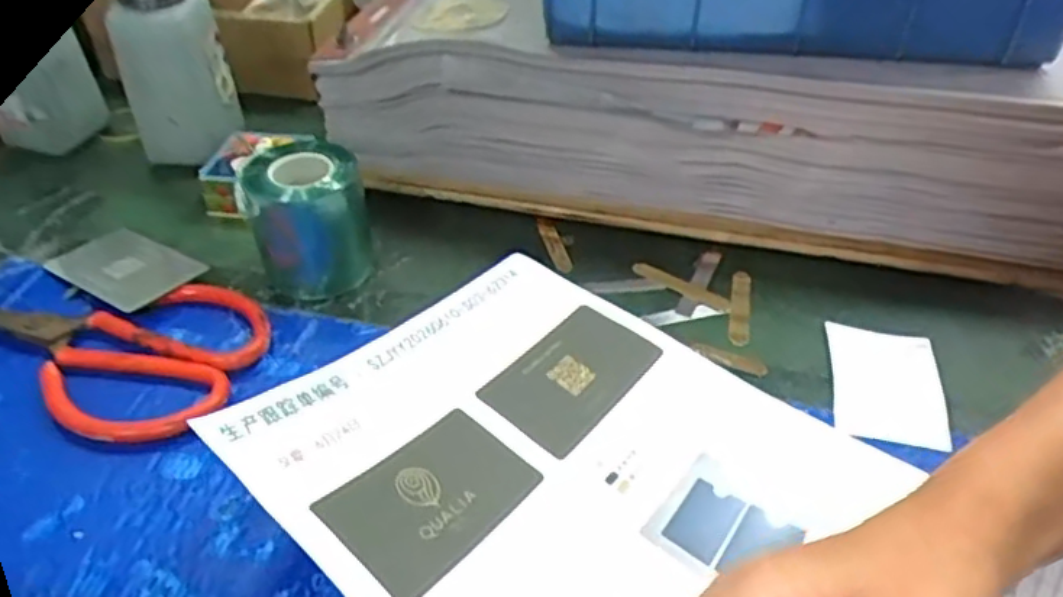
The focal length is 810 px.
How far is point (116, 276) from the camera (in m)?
0.449
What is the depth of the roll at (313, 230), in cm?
44.0
